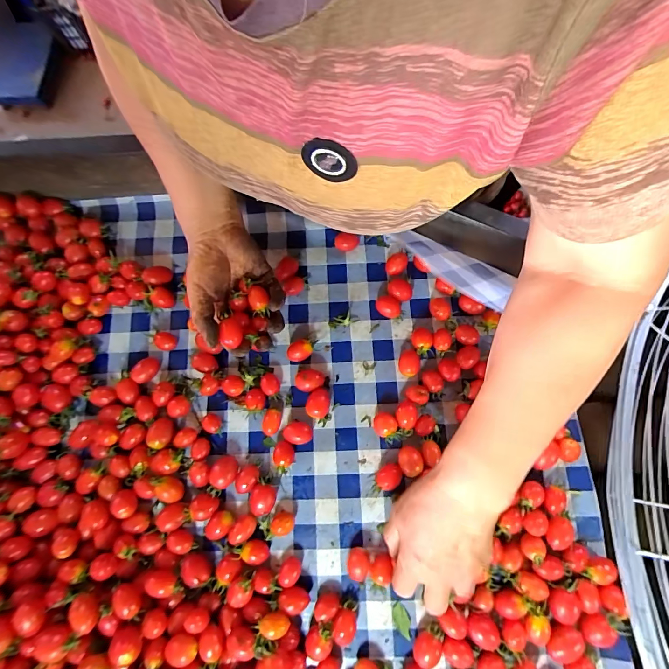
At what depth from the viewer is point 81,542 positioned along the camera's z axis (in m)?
0.383

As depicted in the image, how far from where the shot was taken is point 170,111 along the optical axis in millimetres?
254

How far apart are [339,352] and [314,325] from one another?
0.044 metres

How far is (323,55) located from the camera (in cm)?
18.0

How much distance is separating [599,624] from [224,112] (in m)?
0.533

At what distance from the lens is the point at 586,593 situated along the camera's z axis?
35.3 cm

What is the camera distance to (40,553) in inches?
15.01

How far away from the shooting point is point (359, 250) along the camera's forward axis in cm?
45.7

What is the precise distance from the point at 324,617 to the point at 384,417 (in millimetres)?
202

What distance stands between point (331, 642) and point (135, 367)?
1.130 ft

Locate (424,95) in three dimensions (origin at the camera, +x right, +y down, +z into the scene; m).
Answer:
(0.043, -0.114, 0.176)

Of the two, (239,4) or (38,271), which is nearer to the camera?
(239,4)

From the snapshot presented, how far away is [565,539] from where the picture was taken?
0.358m

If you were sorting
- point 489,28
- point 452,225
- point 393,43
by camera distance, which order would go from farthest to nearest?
point 452,225 > point 393,43 > point 489,28

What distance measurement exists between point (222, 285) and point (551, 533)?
408mm

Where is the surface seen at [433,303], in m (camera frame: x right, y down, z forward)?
(0.114, -0.036, 0.422)

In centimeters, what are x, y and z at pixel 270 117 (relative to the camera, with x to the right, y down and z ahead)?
(-3.9, -13.3, 22.5)

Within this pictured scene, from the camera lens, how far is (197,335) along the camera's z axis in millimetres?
426

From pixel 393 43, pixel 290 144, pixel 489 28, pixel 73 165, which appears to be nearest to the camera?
pixel 489 28

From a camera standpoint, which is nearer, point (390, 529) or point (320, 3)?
point (320, 3)

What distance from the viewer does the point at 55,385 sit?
1.384 ft

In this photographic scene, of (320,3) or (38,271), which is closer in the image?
(320,3)

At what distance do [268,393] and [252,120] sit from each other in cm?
27.0
